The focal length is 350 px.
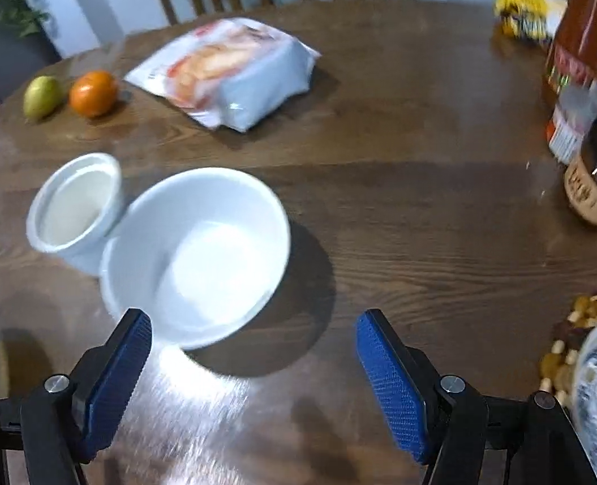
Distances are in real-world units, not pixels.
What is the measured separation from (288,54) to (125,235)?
0.641ft

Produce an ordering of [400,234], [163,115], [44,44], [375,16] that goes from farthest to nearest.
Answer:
1. [44,44]
2. [375,16]
3. [163,115]
4. [400,234]

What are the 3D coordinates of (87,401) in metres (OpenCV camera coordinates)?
(-0.048, 0.039, 0.065)

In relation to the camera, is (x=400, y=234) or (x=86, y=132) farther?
(x=86, y=132)

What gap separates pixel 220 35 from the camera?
1.138 ft

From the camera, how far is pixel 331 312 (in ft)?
0.698

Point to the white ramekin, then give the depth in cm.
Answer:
[75,207], 23.8 cm

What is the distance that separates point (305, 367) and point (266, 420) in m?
0.039

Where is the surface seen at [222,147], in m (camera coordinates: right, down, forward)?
(-0.066, -0.083, 0.294)

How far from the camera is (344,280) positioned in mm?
221

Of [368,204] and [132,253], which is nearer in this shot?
[132,253]

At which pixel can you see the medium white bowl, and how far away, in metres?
[199, 247], 0.238 metres

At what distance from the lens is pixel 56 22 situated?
0.942 metres

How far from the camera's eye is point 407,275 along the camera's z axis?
0.712 feet

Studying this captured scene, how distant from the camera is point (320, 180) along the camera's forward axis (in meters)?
0.262

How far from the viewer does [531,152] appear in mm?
249

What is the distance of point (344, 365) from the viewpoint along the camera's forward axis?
0.641ft

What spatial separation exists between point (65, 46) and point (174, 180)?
4.763 ft

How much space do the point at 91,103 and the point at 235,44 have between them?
185 millimetres
